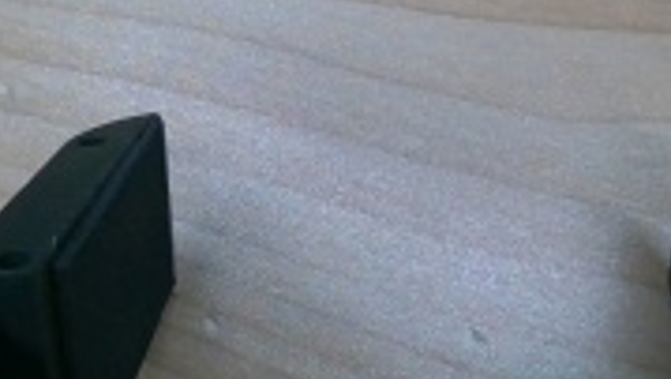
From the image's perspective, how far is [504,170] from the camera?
0.368 feet

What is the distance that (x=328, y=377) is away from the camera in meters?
0.10

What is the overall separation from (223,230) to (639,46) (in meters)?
0.07

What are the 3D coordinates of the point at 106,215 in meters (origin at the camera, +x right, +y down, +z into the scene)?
(-0.020, 0.002, 0.074)

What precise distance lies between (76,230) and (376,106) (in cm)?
5.6

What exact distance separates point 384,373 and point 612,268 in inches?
1.30

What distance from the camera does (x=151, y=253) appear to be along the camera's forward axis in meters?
0.09

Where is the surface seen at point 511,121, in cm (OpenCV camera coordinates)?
(2.5, -1.0, 11.5)

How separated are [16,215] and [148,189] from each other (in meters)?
0.02

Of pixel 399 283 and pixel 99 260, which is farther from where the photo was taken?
pixel 399 283

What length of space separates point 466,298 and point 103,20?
0.222ft

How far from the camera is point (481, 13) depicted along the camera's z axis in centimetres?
12.3

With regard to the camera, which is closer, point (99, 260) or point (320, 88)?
point (99, 260)

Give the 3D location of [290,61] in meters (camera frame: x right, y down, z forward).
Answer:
(-0.007, -0.019, 0.120)

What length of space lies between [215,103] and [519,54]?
45 millimetres

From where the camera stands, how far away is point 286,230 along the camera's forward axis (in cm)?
11.0

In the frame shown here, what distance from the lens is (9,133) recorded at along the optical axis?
116 millimetres

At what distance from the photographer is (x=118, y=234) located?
77 mm

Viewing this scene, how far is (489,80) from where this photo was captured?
0.386 feet

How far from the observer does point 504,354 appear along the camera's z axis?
0.336 ft
